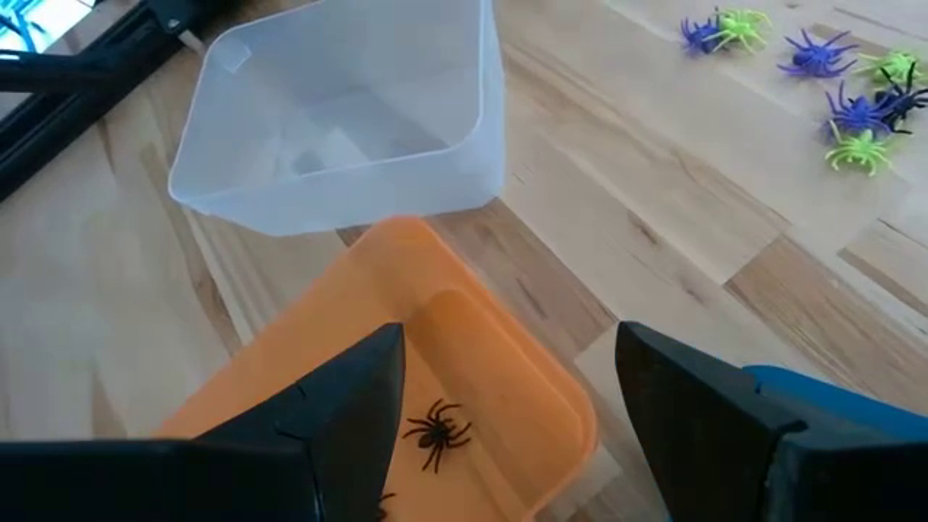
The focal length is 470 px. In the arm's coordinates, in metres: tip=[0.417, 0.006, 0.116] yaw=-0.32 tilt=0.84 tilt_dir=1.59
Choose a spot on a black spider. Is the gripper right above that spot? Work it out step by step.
Black spider: pixel (440, 437)
Going straight down, the gripper lands at: (589, 403)
Offset right in the image ≈ -0.074 m
Offset up in the image ≈ -0.013 m
Image right, in the arm's axes = (cos(yaw), sin(yaw)) = (cos(-0.32), sin(-0.32)) = (0.949, -0.315)
Image up, in the arm's axes = (-sin(yaw), cos(yaw)) = (0.315, 0.949)
Move = offset right × image right + offset up × image up = -0.074 × (0.949, -0.315) + (-0.013) × (0.315, 0.949) = (-0.074, 0.011) m
Target = tip + move = (0.417, 0.006) + (-0.074, 0.011) = (0.343, 0.017) m
Distance to move = √((-0.074)² + 0.011²) = 0.075 m
Lined up (within 0.02 m)? 0.075 ≥ 0.02, so no
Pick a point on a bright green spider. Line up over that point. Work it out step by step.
Bright green spider: pixel (859, 150)
Going straight down, the gripper lands at: (589, 403)
Offset right in the image ≈ 0.134 m
Offset up in the image ≈ 0.109 m
Image right, in the arm's axes = (cos(yaw), sin(yaw)) = (cos(-0.32), sin(-0.32)) = (0.949, -0.315)
Image up, in the arm's axes = (-sin(yaw), cos(yaw)) = (0.315, 0.949)
Move = offset right × image right + offset up × image up = 0.134 × (0.949, -0.315) + 0.109 × (0.315, 0.949) = (0.162, 0.061) m
Target = tip + move = (0.417, 0.006) + (0.162, 0.061) = (0.579, 0.067) m
Distance to move = √(0.162² + 0.061²) = 0.173 m
Lined up before moving (within 0.02 m)? 0.173 ≥ 0.02, so no
